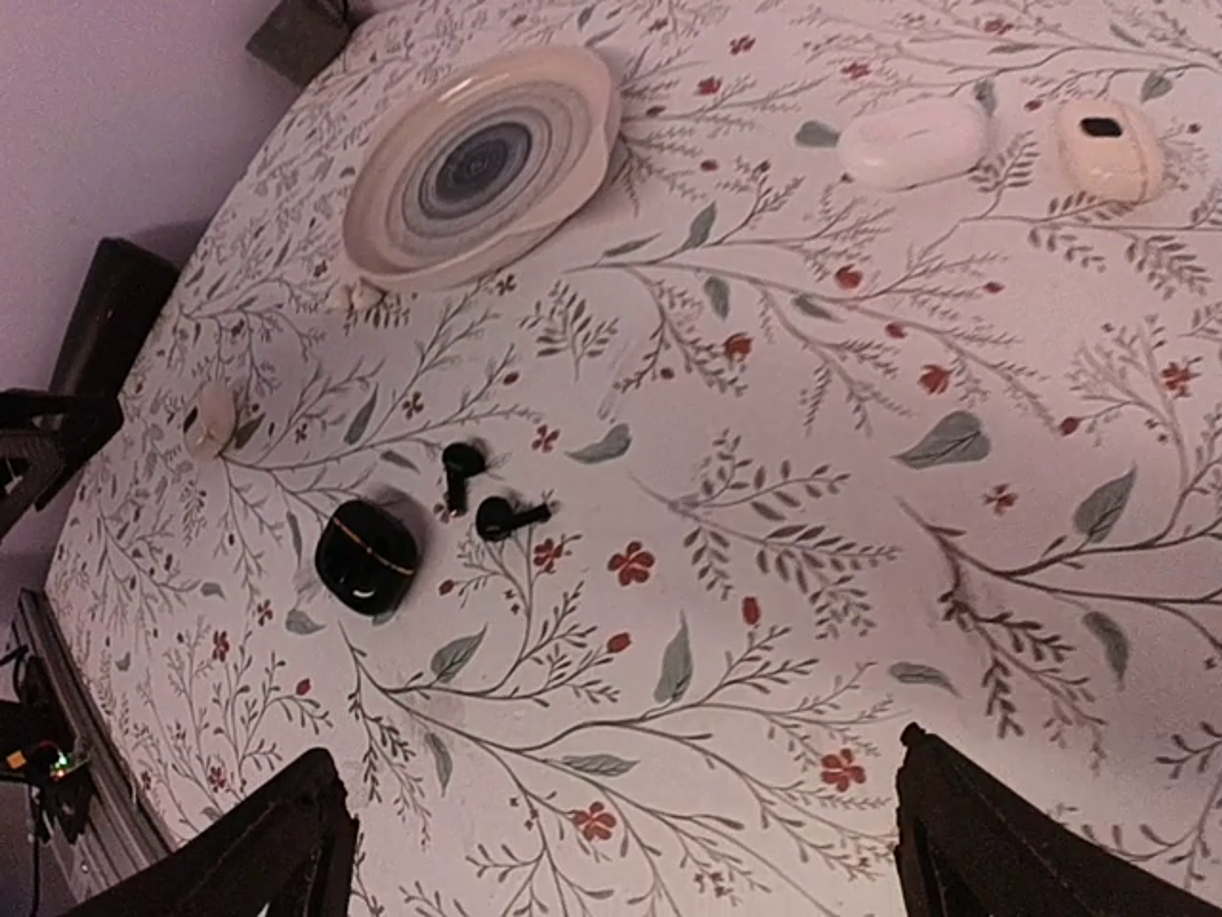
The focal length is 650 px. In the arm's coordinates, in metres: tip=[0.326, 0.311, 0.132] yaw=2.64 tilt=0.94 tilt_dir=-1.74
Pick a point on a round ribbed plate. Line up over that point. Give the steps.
Round ribbed plate: pixel (472, 172)
Going straight down, the gripper lands at: (770, 752)
Gap right in the image ≈ -0.131 m
Gap up in the image ≈ 0.303 m
Image right, in the arm's axes = (cos(yaw), sin(yaw)) = (cos(2.64), sin(2.64)) = (-0.877, 0.481)
Image up, in the arm's axes = (-sin(yaw), cos(yaw)) = (-0.481, -0.877)
Move = gap right × image right + gap up × image up = -0.131 × (-0.877, 0.481) + 0.303 × (-0.481, -0.877) = (-0.031, -0.329) m
Target = tip + move = (0.326, 0.311) + (-0.031, -0.329) = (0.295, -0.018) m
Length of the move = √((-0.031)² + (-0.329)²) = 0.330 m
Lined up to begin with (within 0.02 m)? 0.330 ≥ 0.02, so no
